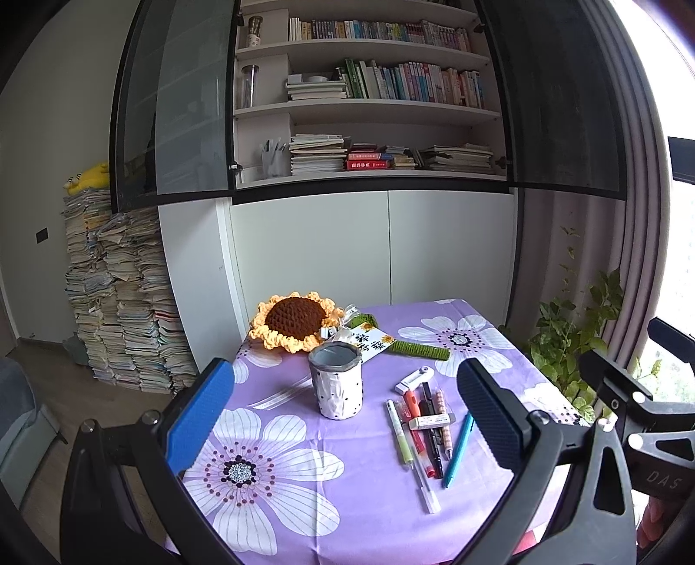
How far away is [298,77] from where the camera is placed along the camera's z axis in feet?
2.350

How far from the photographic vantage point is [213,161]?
65.0cm

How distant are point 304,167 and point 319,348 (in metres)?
0.665

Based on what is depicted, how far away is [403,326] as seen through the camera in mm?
606

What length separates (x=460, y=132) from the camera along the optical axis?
1042mm

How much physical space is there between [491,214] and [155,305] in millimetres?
1380

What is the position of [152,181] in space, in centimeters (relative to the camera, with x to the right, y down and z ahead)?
(-38.1, -19.8, 38.4)

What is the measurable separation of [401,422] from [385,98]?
1.039 meters

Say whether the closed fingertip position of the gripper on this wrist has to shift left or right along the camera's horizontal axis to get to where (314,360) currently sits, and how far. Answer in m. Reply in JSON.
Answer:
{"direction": "left", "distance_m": 0.048}

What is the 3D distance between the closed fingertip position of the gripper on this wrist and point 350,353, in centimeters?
24.3

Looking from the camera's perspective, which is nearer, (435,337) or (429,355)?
(429,355)

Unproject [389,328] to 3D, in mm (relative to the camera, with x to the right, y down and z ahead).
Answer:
(94, 103, 604)

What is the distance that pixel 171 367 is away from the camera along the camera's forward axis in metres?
0.969

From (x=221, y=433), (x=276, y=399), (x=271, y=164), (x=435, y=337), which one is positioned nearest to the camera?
(x=221, y=433)

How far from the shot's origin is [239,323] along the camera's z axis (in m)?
0.866

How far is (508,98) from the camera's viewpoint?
71.9cm

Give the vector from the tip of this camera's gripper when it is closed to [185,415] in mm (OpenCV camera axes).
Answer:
(-54, 9, -63)

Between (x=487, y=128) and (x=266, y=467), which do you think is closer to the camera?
(x=266, y=467)

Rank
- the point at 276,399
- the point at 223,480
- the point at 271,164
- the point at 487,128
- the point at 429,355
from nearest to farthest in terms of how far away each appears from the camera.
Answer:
1. the point at 223,480
2. the point at 276,399
3. the point at 429,355
4. the point at 271,164
5. the point at 487,128

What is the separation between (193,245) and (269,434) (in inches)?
26.25

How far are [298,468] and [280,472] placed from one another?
0.077 feet

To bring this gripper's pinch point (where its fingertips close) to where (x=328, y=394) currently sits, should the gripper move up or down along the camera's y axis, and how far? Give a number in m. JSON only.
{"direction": "down", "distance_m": 0.115}

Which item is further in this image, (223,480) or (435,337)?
(435,337)

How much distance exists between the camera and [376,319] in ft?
2.125

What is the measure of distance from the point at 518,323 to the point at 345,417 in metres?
0.977

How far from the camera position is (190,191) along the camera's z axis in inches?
21.14

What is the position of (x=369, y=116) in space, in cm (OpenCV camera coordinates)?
(8.2, -67.3, 92.1)
